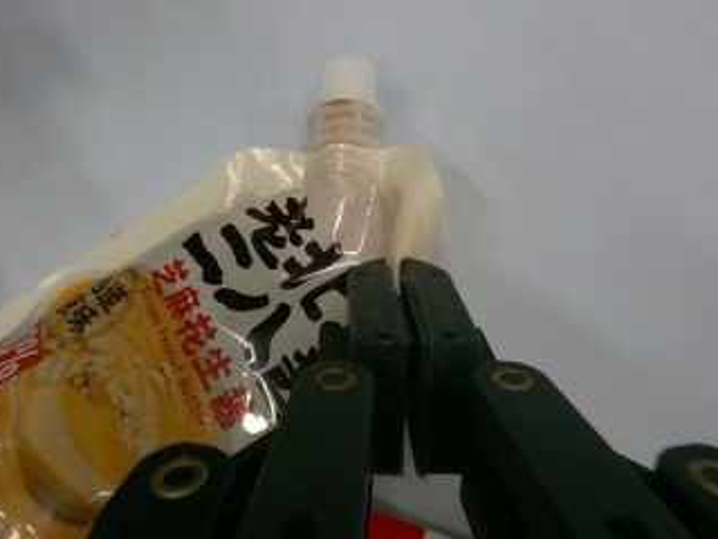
Check which of the pouch at [155, 337] and point [362, 367] is farther from the camera. Answer in JSON.
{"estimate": "pouch at [155, 337]"}
Tell me how far into the scene point [458, 111] sits, measured from the camera. Measure in meters. Round it. Answer in JSON.
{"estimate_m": 0.15}
How far does point [710, 333] lie from the point of view of this shot, in meters? Round it. Answer in JSON.
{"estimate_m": 0.12}
What is the distance between the camera and point [115, 95], in meters? Round it. Answer in JSON.
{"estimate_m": 0.16}
Give the 3D distance separating point [265, 201] and the pouch at [155, 337]. Measure in meters. Round it. Answer in JSON.
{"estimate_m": 0.05}
Straight-line distance, point [216, 261] to point [185, 335], in meters? Round it. Answer in JSON.
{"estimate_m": 0.02}
